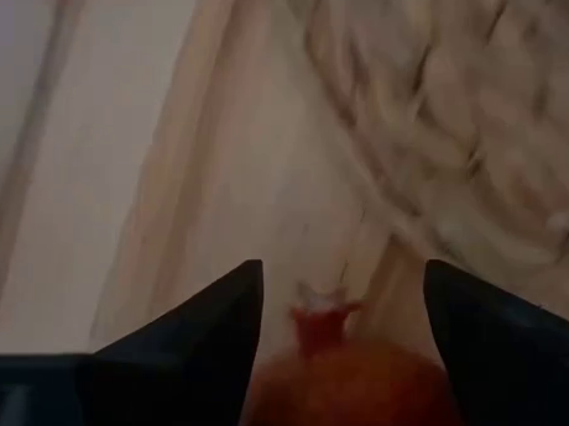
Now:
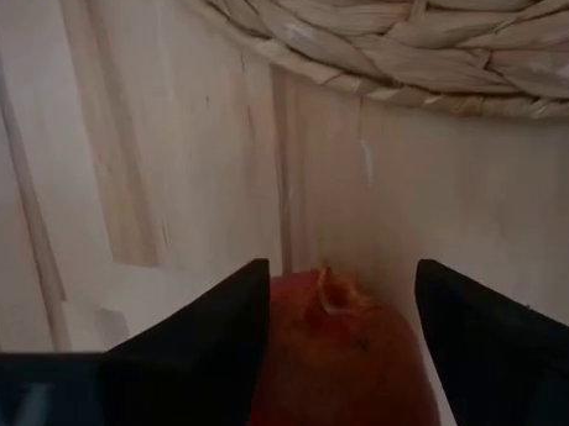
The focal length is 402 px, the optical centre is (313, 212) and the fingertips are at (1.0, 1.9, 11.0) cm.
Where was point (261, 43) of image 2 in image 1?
[405, 219]
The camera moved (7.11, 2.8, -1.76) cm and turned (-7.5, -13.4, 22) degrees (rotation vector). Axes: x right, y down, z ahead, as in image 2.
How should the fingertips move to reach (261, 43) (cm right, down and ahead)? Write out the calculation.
Match in image 1: (405, 219)
Lens distortion: small
Without the rotation = (405, 219) rotated by (7.5, 13.4, -22) degrees = (496, 108)
Parallax in x = 496 - 261 = 235 px
Pixels from centre = 496 - 313 = 183 px
Depth = (focal length * move right - pixels from centre * move ahead) / parallax = (402 * 7.11 - 183 * (-1.76)) / 235 = (2858.22 - (-322.08)) / 235 = 3180.3 / 235 = 13.5 cm
Right of the camera = (x - centre x) * depth / focal length = (261 - 313) * 13.5 / 402 = -1.7 cm
Down from the camera = (y - centre y) * depth / focal length = (43 - 212) * 13.5 / 402 = -5.7 cm
From the fingertips = (right, down, depth) - fingertips = (-1.7, -5.7, 13.5) - (1.0, 1.9, 11.0) = (-2.7, -7.6, 2.5) cm
Between the fingers? no
